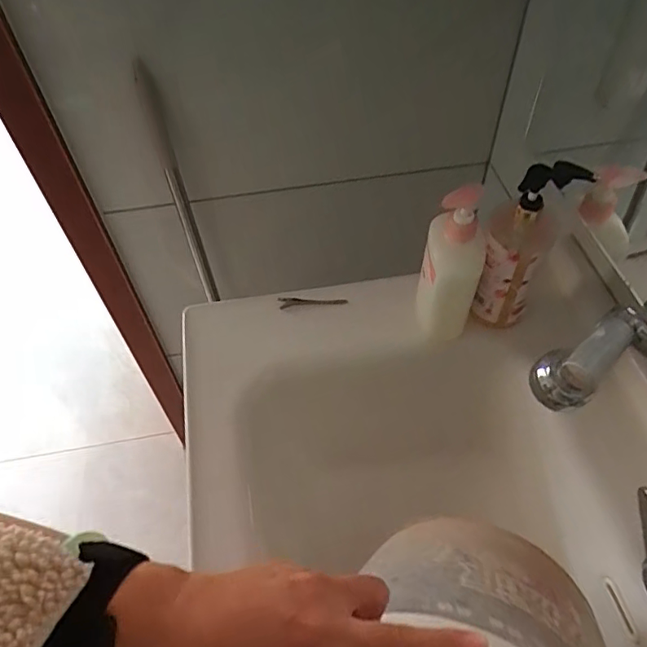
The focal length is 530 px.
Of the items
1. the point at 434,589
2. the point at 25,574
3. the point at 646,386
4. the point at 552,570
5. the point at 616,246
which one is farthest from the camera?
the point at 616,246

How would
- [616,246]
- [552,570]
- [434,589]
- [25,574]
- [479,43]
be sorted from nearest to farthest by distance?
[25,574]
[434,589]
[552,570]
[616,246]
[479,43]

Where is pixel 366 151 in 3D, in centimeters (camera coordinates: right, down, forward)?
(7.0, -28.0, 86.5)

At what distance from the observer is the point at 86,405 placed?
1678 millimetres

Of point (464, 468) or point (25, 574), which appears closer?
point (25, 574)

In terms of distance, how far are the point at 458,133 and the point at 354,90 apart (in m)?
0.29

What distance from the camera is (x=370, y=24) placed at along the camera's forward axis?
0.52 metres

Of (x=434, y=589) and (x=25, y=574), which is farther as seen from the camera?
(x=434, y=589)

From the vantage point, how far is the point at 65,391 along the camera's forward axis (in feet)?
5.87

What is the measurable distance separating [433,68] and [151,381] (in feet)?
2.72

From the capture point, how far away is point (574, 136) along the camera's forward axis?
3.001 ft

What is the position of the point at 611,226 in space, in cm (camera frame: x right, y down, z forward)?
(30.5, -10.3, 56.3)

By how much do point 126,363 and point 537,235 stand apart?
4.801ft

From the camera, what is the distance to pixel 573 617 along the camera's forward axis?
1.301 ft

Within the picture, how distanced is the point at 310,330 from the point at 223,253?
55.4cm

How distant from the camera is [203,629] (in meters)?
0.27

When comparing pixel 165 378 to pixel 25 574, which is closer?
pixel 25 574

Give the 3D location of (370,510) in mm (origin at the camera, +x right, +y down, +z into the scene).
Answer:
(58, 230, 654)

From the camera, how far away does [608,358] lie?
0.40 metres

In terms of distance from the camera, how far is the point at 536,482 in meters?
0.60

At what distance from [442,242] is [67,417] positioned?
148.7cm

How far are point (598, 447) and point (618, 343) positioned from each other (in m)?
0.21

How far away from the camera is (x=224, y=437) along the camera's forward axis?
2.181 ft
